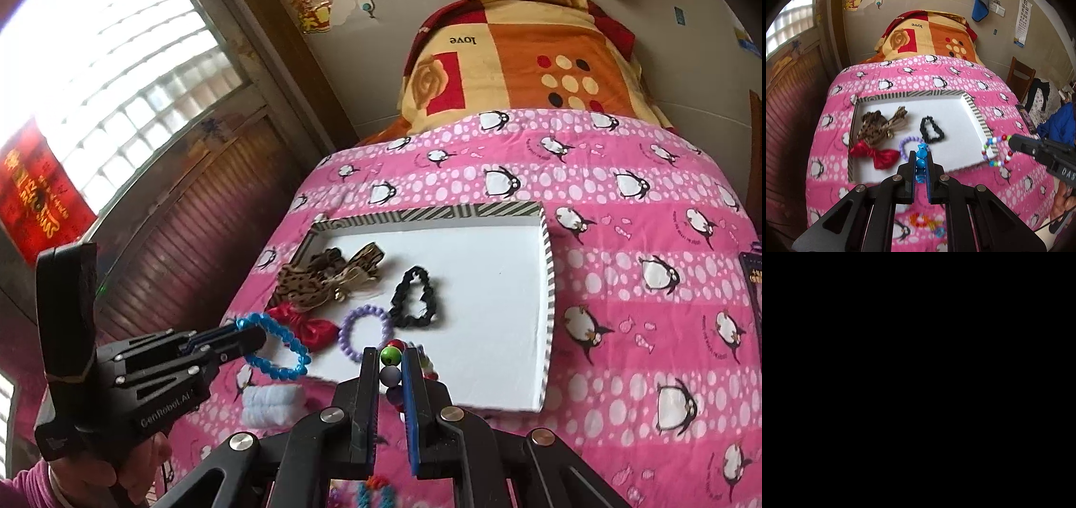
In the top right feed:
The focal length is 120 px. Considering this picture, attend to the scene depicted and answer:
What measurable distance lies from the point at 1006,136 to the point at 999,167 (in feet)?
0.584

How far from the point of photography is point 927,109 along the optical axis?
1.102 ft

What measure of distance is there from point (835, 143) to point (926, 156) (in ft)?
0.835

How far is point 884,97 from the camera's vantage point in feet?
1.048

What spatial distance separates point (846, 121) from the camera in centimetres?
28.7

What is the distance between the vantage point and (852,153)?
210 mm

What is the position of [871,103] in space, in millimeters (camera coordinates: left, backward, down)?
(138, -323, -67)

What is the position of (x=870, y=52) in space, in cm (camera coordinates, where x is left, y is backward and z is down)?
(31.7, -62.1, -48.5)

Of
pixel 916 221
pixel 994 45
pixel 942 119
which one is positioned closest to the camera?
pixel 916 221

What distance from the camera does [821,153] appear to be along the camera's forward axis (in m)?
0.221

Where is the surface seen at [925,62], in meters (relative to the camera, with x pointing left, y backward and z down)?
(-0.025, -0.441, -0.265)

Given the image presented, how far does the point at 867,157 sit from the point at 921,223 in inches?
7.06

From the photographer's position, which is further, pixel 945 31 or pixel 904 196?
pixel 945 31

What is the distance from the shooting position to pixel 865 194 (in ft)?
0.202

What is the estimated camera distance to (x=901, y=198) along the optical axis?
67 millimetres

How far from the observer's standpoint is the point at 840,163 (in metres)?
0.222

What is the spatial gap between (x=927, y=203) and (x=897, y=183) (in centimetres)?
17.1

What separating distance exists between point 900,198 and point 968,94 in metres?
0.421

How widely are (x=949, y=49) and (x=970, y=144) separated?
47.5cm

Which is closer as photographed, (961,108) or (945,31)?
(961,108)

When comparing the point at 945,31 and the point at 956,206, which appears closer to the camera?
the point at 956,206

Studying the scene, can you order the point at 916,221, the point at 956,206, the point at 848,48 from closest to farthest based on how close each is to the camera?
the point at 956,206
the point at 916,221
the point at 848,48

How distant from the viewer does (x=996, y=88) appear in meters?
0.433
